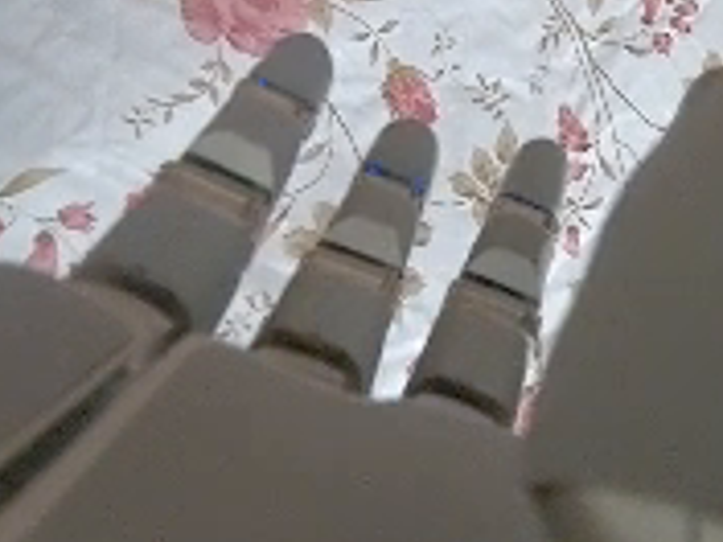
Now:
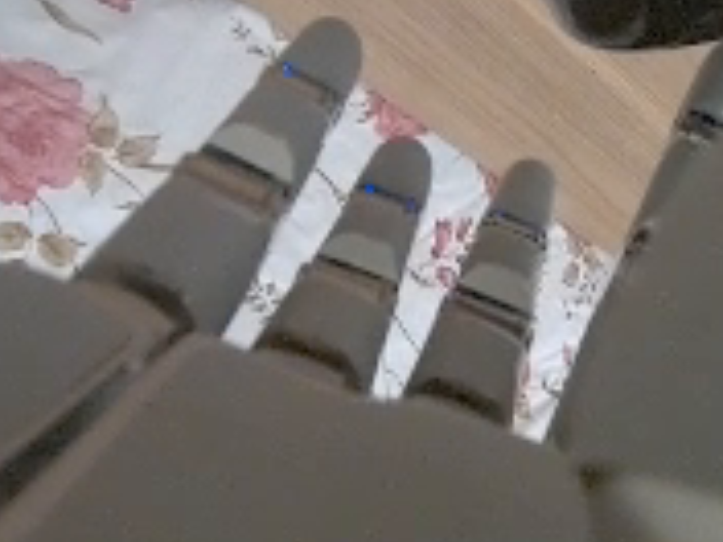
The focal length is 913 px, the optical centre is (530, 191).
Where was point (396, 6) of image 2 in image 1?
out of view
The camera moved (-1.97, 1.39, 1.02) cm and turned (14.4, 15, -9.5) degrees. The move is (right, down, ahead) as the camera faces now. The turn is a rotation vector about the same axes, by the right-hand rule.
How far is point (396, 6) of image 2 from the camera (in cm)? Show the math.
Same point in image 1: out of view, so can't triangulate
Estimated depth ~ 58.1 cm
